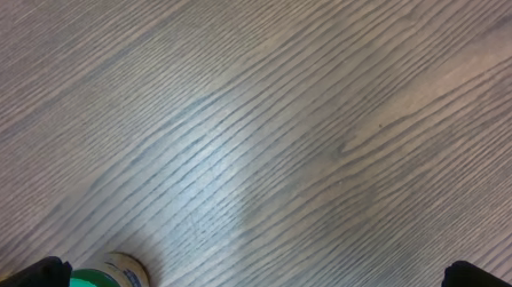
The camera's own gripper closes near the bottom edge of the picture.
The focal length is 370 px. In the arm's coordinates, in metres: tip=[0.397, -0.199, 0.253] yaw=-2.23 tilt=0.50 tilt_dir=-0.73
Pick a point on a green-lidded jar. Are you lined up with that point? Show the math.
Green-lidded jar: at (110, 285)
Where the gripper would land: (256, 198)
Gap right in the picture ≈ -0.109 m
Gap up in the picture ≈ -0.058 m
Picture right, in the arm's axes = (cos(yaw), sin(yaw)) = (cos(-2.23), sin(-2.23)) = (-0.612, -0.790)
Picture up, in the arm's axes = (-sin(yaw), cos(yaw)) = (0.790, -0.612)
Move = gap right · picture right + gap up · picture up = -0.109 · (-0.612, -0.790) + (-0.058) · (0.790, -0.612) = (0.021, 0.122) m
New position = tip + move = (0.397, -0.199) + (0.021, 0.122) = (0.418, -0.077) m
Length of the move = √(0.021² + 0.122²) = 0.124 m
Lined up (within 0.02 m)? 0.124 ≥ 0.02, so no
